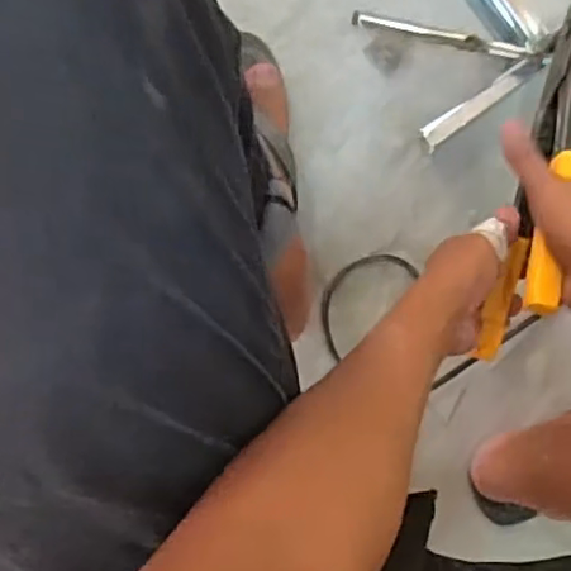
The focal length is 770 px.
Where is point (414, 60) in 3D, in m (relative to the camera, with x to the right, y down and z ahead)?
(0.116, -0.201, 0.678)

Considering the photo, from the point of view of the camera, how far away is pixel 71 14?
23.5 centimetres

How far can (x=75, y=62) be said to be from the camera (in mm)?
239

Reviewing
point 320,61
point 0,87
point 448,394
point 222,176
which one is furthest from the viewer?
point 448,394

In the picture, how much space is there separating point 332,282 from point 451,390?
0.17m

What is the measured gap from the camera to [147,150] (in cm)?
26.0

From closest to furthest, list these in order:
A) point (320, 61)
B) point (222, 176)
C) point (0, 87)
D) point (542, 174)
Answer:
point (0, 87)
point (222, 176)
point (542, 174)
point (320, 61)

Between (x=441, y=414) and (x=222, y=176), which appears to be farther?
(x=441, y=414)

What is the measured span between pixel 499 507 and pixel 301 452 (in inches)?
17.02

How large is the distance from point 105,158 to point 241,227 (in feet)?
0.23

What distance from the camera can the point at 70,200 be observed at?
0.831 feet

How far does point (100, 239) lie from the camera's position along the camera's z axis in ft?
0.86

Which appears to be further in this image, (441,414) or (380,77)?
(441,414)

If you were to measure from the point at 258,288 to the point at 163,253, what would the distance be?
0.06 meters

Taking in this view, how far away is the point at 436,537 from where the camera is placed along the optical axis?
75.2cm

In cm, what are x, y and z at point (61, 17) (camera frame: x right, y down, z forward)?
(-6.4, -7.8, 23.4)

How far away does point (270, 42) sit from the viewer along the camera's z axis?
2.222 ft

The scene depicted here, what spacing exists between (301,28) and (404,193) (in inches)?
6.70

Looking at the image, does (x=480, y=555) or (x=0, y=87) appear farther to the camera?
(x=480, y=555)

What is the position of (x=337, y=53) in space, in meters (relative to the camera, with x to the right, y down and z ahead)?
(0.047, -0.205, 0.682)

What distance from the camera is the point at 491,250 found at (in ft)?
1.71

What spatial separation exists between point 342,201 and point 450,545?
0.35 metres

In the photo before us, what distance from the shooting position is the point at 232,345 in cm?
31.6
